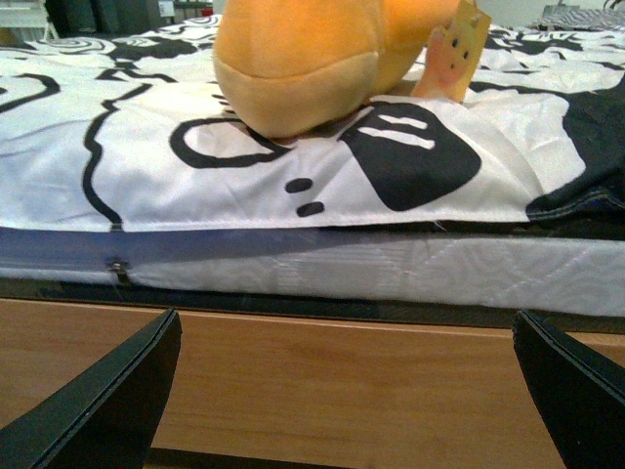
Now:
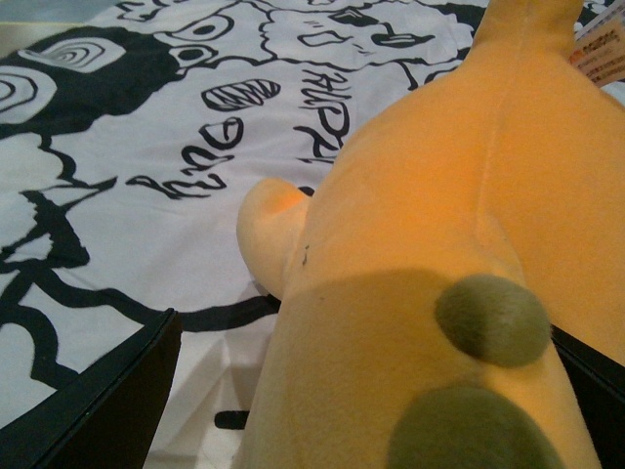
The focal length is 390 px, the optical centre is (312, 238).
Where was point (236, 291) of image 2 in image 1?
hidden
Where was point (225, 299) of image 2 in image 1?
hidden
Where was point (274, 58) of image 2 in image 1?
hidden
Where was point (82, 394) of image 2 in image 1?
on the gripper
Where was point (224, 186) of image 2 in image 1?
hidden
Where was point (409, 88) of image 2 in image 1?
hidden
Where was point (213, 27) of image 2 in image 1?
hidden
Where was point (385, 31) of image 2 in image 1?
hidden
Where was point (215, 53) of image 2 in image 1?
hidden
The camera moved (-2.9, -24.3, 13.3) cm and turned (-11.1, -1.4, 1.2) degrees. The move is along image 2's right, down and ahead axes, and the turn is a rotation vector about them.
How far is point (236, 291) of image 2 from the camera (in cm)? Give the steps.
Same point in image 1: hidden, so can't triangulate
Depth by eye ~ 20.6 cm
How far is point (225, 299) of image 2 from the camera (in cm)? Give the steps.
Same point in image 1: hidden, so can't triangulate
Depth by eye ~ 20.2 cm
